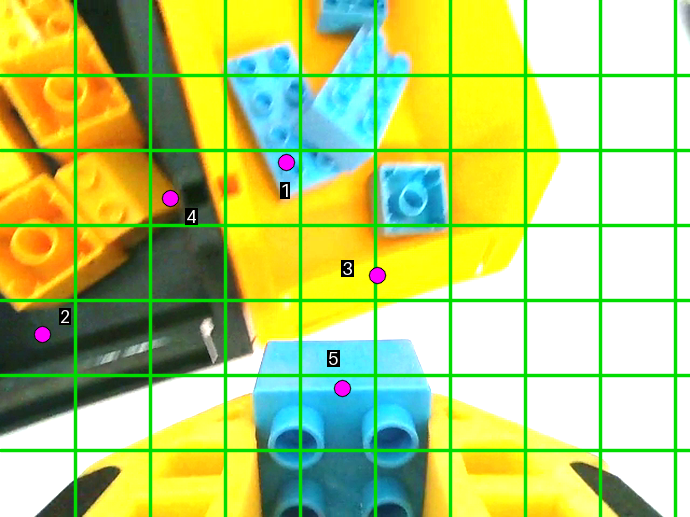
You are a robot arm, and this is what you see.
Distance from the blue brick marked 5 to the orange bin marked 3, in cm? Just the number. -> 9.9
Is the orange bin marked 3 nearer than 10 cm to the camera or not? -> no
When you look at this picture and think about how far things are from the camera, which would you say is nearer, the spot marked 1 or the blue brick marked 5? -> blue brick marked 5
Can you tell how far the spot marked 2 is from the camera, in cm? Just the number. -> 17.7
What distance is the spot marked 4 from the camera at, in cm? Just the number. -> 17.7
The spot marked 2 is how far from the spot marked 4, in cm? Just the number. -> 7.9
